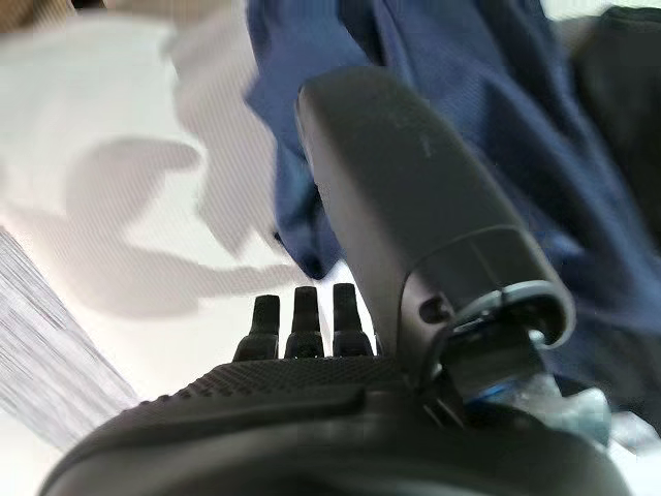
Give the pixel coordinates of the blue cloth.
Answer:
[496,125]

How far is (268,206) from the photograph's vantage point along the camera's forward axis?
290 mm

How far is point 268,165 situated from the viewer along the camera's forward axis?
28.6cm

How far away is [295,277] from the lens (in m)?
0.309

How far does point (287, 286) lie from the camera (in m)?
0.313
